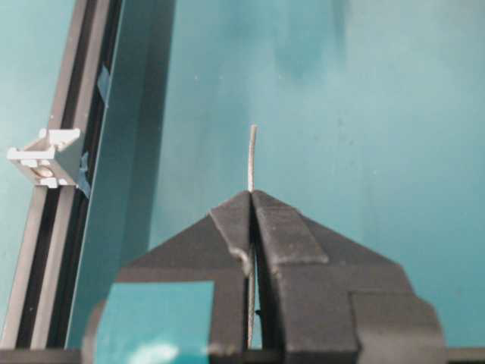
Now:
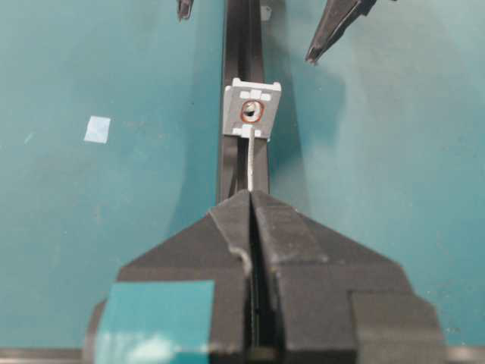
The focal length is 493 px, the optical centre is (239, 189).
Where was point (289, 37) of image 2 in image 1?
[175, 12]
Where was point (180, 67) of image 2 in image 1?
[53, 73]
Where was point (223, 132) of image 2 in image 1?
[33, 183]
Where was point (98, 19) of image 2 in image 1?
out of view
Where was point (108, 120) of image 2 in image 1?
out of view
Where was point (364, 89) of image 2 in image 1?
[243, 71]
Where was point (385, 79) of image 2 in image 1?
[272, 53]
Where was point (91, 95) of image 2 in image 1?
out of view
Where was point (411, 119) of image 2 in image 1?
[288, 103]
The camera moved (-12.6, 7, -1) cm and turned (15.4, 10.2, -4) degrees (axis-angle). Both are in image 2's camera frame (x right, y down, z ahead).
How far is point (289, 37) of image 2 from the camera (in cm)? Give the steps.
Same point in image 1: (175, 12)
Lens distortion: small
With the camera's turn undone = (175, 12) rotated by (-15.4, -10.2, 4) degrees = (97, 141)
Parallax in x = 97 − 289 = -192 px
Pixels from centre = 97 − 239 = -142 px
Depth = (focal length × move right − pixels from centre × move ahead) ÷ parallax = (493 × (-12.6) − (-142) × (-1)) ÷ (-192) = (-6211.8 − 142) ÷ (-192) = -6353.8 ÷ (-192) = 33.1 cm
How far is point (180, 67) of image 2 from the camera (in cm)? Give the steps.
Same point in image 1: (53, 73)
Lens distortion: small
With the camera's turn undone = (53, 73) rotated by (-15.4, -10.2, 4) degrees = (-43, 187)
Parallax in x = -43 − 180 = -223 px
Pixels from centre = -43 − 239 = -282 px
Depth = (focal length × move right − pixels from centre × move ahead) ÷ parallax = (493 × (-12.6) − (-282) × (-1)) ÷ (-223) = (-6211.8 − 282) ÷ (-223) = -6493.8 ÷ (-223) = 29.1 cm
